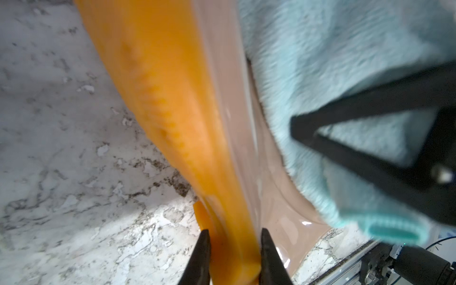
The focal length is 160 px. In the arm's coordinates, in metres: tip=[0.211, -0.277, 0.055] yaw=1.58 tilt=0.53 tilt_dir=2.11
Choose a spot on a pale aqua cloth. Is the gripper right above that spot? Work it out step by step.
Pale aqua cloth: pixel (333, 61)
Where the gripper would land: (230, 235)
Error right in the image ~ 0.037 m
Error up in the image ~ 0.088 m
Image right, in the arm's axes = (cos(yaw), sin(yaw)) = (cos(1.58), sin(1.58)) = (-0.009, 1.000)
Image up, in the arm's axes = (-sin(yaw), cos(yaw)) = (-1.000, -0.009)
Move = error right * image right + error up * image up = 0.037 * (-0.009, 1.000) + 0.088 * (-1.000, -0.009) = (-0.088, 0.036) m
Target = tip + move = (0.211, -0.277) + (-0.088, 0.036) = (0.123, -0.241) m
Length of the move = sqrt((-0.088)**2 + 0.036**2) = 0.095 m
Lined up (within 0.02 m)? 0.095 >= 0.02, so no
